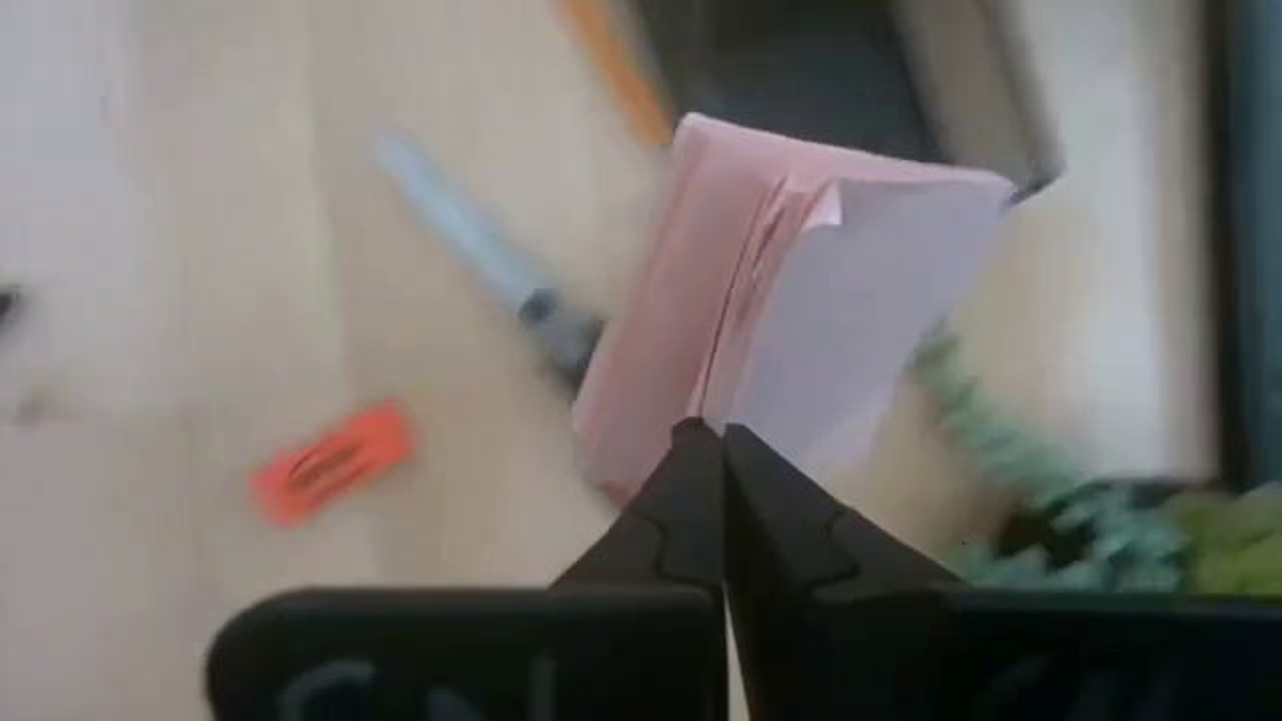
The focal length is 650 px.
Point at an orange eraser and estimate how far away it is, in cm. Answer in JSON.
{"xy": [335, 463], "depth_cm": 21.5}
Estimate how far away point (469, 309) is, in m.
0.228
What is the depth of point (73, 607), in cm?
19.8
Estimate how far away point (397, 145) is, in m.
0.219
